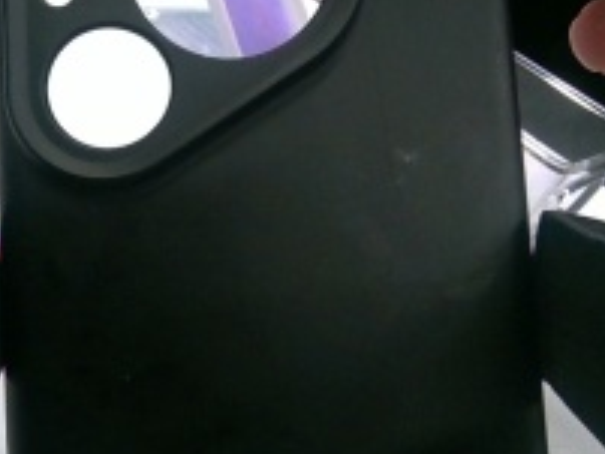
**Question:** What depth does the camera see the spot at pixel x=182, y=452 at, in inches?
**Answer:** Measured from the camera, the spot at pixel x=182, y=452 is 3.3 inches away.

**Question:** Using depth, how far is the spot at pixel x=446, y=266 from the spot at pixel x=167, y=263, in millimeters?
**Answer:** The direct distance between the spot at pixel x=446, y=266 and the spot at pixel x=167, y=263 works out to 37 millimeters.

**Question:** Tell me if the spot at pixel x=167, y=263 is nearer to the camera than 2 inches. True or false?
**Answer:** False

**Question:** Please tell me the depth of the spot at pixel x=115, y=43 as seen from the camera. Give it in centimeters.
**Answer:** The distance from the camera to the spot at pixel x=115, y=43 is 35.2 centimeters.

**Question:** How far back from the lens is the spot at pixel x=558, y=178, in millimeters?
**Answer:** Seen from the camera, the spot at pixel x=558, y=178 lies at a depth of 280 millimeters.

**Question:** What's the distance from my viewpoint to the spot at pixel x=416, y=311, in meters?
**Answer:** From the viewpoint of this photo, the spot at pixel x=416, y=311 is 0.090 meters away.

